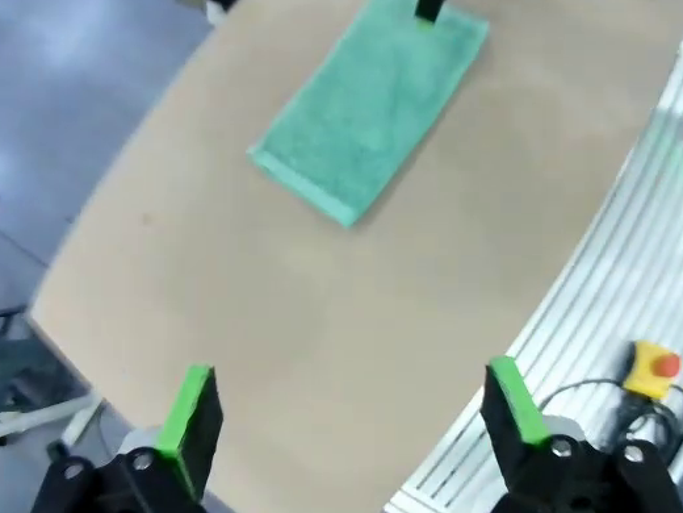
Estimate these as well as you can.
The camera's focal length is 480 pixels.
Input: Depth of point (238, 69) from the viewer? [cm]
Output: 63.9 cm
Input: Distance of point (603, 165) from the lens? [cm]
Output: 57.1 cm
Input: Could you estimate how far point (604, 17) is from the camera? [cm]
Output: 58.3 cm
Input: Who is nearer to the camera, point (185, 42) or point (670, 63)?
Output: Point (670, 63)
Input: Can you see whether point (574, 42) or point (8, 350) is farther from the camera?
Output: Point (8, 350)
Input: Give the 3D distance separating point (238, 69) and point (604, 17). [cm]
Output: 56.0 cm
